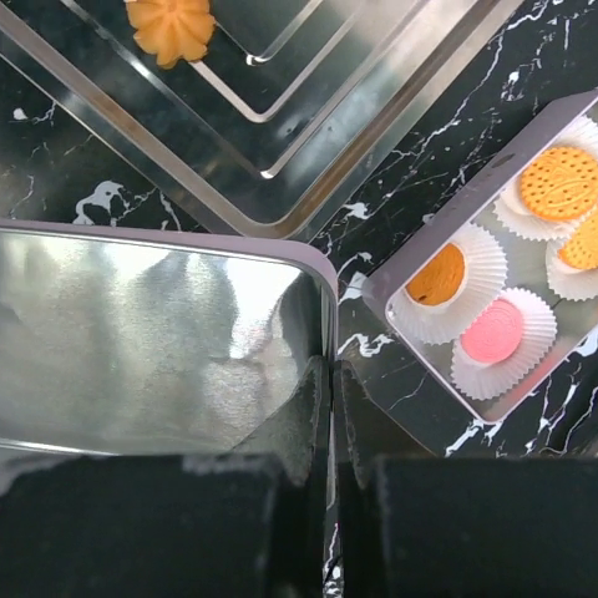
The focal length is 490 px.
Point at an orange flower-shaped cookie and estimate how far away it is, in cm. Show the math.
Location: (173, 28)
Edge pixels: (135, 34), (212, 34)
Size in pixels = 212 - 135 = 77 px
True size ≈ 3.9 cm
Depth = focal length · true size / size in pixels = 490 · 3.9 / 77 = 24.8 cm
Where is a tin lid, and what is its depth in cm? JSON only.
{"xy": [96, 339], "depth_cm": 15.0}
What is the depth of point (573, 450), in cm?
39.4
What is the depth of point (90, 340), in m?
0.15
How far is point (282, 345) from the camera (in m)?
0.15
